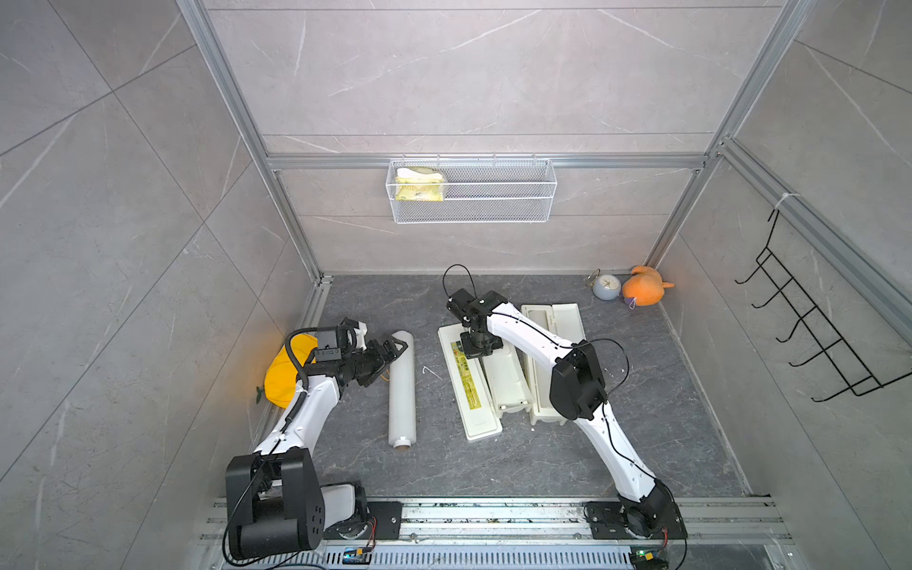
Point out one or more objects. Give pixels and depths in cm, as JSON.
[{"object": "black wire hook rack", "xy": [860, 381], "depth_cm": 58.8}, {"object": "yellow packet in basket", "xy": [412, 184], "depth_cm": 88.5}, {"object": "aluminium front rail", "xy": [426, 521], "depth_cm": 76.3}, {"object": "white wire mesh basket", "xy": [438, 190], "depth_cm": 88.4}, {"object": "orange plush toy", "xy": [645, 284], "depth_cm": 109.3}]
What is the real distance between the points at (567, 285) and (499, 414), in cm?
55.1
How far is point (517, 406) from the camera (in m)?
0.844
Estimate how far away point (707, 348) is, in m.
0.984
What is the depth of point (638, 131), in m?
0.892
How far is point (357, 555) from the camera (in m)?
0.736
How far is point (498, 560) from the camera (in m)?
0.711
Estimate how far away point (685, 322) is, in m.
1.094
